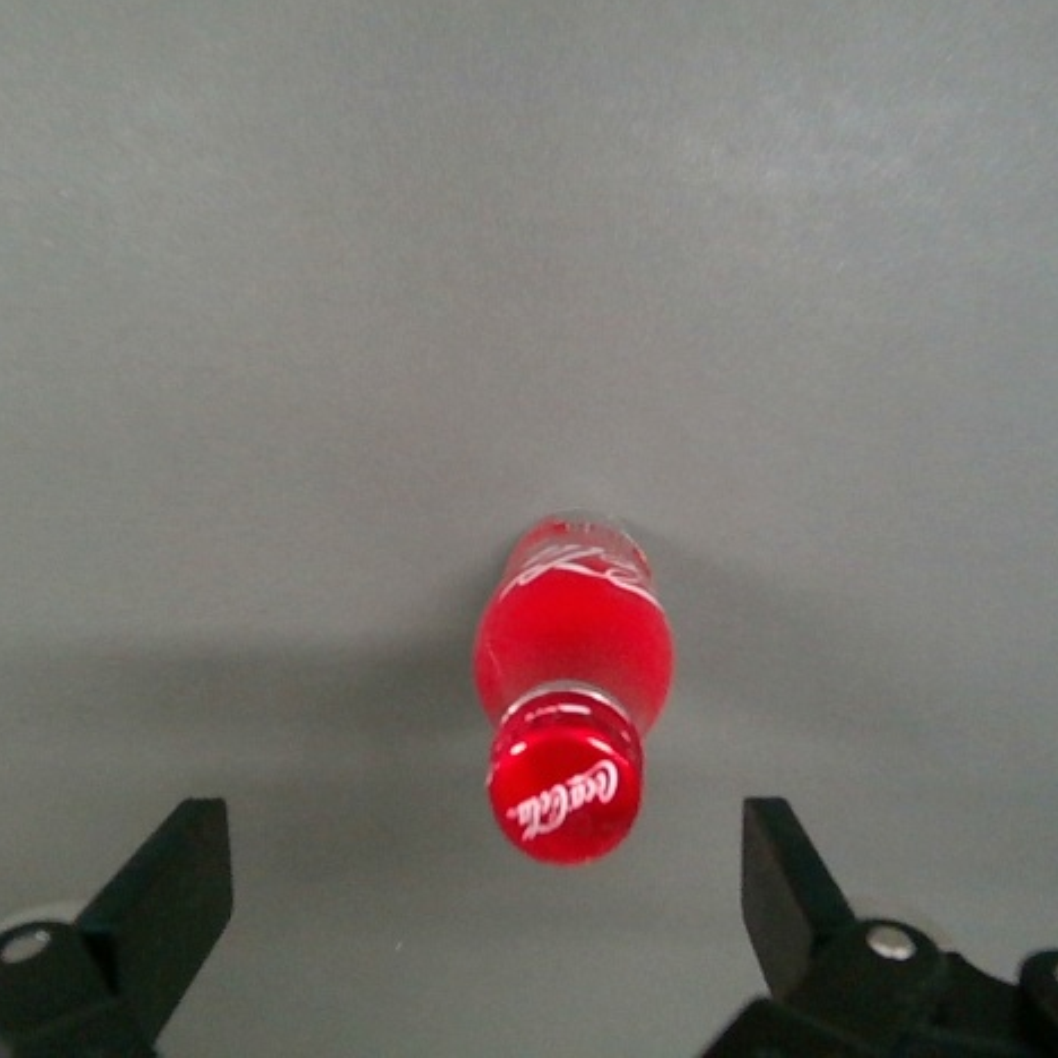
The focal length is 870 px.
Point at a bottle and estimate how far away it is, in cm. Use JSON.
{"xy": [557, 668], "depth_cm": 20.2}
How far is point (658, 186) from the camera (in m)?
0.310
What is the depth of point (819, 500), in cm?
32.3
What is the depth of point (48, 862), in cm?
35.4
